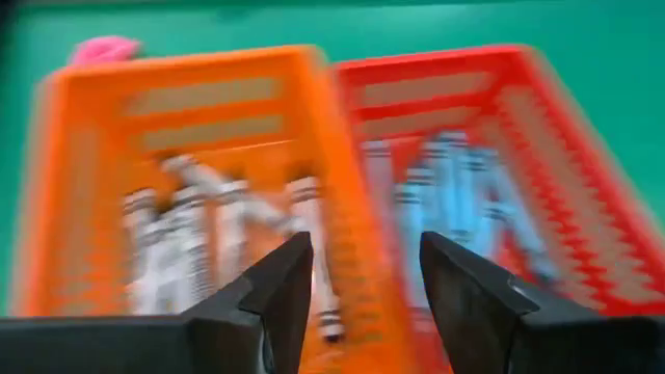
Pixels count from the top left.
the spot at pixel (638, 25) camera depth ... 12.0 in
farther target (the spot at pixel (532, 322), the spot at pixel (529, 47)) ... the spot at pixel (529, 47)
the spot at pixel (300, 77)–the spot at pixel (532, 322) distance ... 5.7 in
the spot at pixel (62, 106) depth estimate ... 5.3 in
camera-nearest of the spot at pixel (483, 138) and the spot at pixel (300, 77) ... the spot at pixel (300, 77)
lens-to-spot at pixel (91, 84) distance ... 5.7 in
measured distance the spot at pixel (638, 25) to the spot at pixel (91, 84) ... 16.8 in
